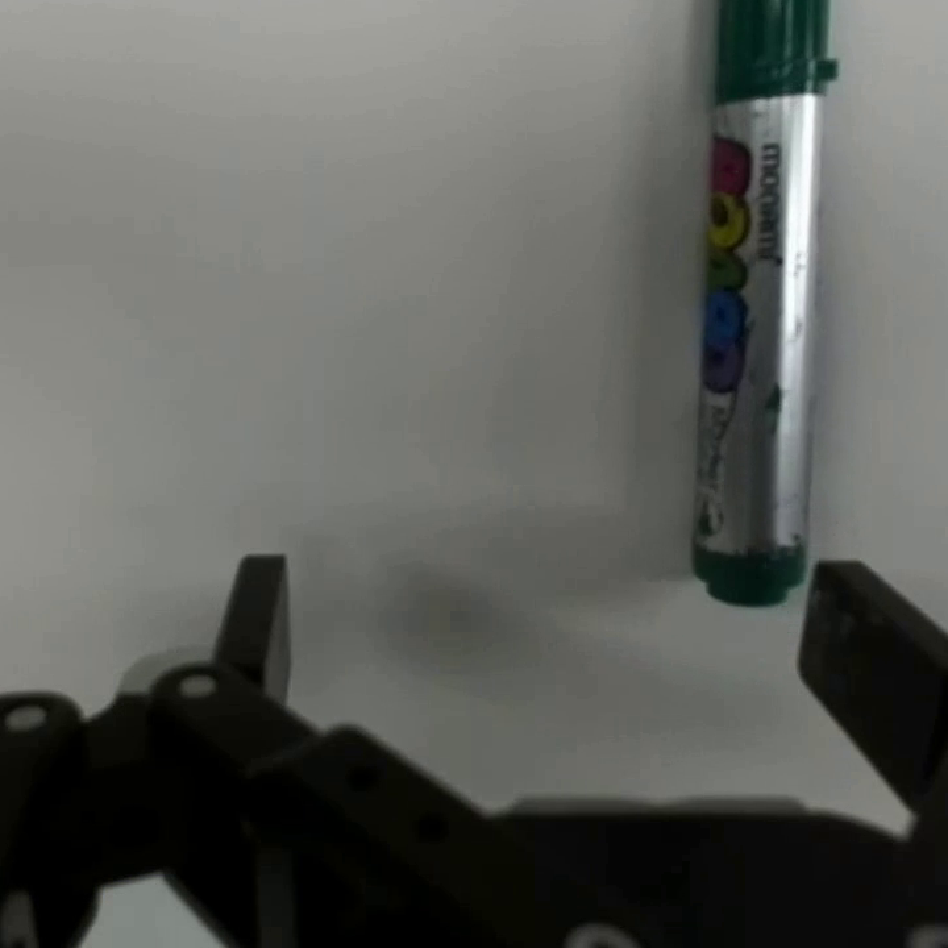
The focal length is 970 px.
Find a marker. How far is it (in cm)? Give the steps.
Location: (761, 329)
Opposite edges: (704, 298), (814, 305)
Apparent span = √((814 - 704)² + (305 - 298)²) = 110 px
True span ≈ 1.7 cm
Distance = focal length · true span / apparent span = 970 · 1.7 / 110 = 15.0 cm
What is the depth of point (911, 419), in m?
0.18
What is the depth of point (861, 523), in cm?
18.5
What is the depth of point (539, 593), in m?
0.19
